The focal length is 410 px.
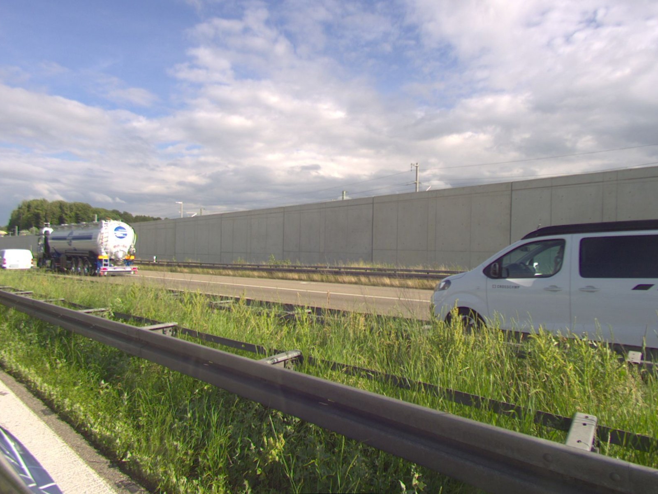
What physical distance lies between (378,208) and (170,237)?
31833 mm

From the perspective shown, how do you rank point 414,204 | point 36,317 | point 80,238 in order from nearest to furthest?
point 36,317, point 414,204, point 80,238

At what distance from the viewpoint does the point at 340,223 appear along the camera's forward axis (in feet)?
107

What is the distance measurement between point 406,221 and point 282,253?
13.2 m

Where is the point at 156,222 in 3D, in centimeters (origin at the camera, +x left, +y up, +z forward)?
(2252, 310, 5413)

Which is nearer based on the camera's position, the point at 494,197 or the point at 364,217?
the point at 494,197

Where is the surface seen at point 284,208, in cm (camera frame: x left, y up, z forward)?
(399, 332, 3707)

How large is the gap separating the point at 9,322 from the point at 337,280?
17855mm

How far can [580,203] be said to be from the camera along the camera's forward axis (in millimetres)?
21206

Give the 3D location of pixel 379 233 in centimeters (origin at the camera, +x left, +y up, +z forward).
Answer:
(-369, 95, 2986)

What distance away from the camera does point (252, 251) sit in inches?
1581

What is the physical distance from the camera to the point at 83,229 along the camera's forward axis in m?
30.6

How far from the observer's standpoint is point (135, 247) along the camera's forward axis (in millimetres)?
27320

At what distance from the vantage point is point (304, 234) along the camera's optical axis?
3528cm

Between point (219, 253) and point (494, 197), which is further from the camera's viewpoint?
point (219, 253)

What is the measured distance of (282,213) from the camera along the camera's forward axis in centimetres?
3720

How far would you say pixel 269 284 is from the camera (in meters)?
23.2

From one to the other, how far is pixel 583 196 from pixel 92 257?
30857mm

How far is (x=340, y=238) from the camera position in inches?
1278

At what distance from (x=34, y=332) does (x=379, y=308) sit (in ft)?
27.6

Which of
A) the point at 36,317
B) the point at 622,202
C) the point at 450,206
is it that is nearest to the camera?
the point at 36,317

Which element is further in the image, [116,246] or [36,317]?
[116,246]

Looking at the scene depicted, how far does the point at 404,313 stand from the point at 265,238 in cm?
2907
